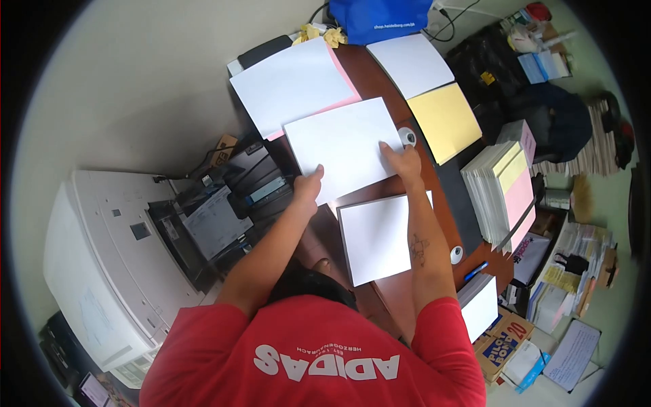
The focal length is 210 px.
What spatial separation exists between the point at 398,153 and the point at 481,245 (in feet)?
1.801

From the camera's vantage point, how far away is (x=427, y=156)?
57.4 centimetres

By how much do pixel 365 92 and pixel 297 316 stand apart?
1.910ft

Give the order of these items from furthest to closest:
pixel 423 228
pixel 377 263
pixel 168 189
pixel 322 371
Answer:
pixel 168 189 > pixel 377 263 > pixel 423 228 > pixel 322 371

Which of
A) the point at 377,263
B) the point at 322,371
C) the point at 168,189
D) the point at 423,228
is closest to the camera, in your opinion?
the point at 322,371

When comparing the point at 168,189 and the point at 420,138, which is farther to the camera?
the point at 168,189

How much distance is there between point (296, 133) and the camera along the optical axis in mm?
477

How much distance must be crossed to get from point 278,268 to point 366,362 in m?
0.234

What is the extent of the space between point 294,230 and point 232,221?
0.539m

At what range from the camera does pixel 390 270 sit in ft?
1.790

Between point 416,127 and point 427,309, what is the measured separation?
1.673 feet

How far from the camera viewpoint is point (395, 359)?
0.213 meters

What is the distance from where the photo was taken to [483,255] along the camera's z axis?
0.660 metres

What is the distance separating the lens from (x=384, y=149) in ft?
1.635

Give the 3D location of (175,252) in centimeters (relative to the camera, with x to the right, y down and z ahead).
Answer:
(-58.0, 14.3, 61.7)

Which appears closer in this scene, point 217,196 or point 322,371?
point 322,371

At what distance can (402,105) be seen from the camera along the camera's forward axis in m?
0.531

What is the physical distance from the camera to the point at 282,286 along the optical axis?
0.508 m

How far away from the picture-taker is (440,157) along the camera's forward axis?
56.3 centimetres

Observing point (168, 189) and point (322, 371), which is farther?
point (168, 189)

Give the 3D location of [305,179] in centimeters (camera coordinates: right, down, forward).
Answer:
(-4.9, -7.3, 43.7)

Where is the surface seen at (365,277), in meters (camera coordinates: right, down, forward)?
(0.100, 0.171, 0.542)

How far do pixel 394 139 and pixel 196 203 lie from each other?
807 mm
